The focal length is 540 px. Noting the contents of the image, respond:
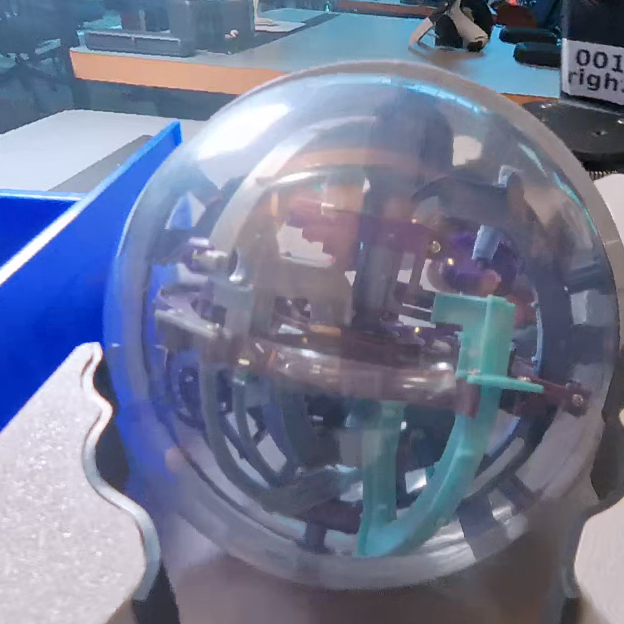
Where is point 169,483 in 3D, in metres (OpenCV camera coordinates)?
(-0.035, 0.043, 0.133)

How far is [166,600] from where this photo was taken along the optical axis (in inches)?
2.91

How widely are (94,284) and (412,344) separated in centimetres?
16.4

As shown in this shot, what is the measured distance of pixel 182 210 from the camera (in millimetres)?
136

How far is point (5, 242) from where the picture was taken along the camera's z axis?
0.383 metres

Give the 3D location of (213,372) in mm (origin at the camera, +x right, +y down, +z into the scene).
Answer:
(-23, 15, 128)

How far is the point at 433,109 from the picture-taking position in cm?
13.2

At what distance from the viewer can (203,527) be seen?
5.22 inches

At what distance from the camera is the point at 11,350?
0.178 metres

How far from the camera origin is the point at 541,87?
747 mm

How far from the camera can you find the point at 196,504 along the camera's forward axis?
0.431 ft

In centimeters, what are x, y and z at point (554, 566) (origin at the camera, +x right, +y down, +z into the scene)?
(9.4, 9.9, 19.2)

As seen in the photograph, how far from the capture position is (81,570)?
0.071 metres
